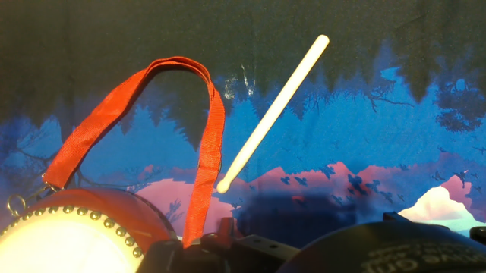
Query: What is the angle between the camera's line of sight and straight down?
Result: 2 deg
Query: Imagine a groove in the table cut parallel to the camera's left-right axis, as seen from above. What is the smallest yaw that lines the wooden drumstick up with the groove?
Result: 56 deg
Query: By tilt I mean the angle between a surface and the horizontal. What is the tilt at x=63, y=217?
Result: 35 deg
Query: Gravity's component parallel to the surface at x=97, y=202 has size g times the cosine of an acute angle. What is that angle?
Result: 3 deg
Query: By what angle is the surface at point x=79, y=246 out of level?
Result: 9 deg
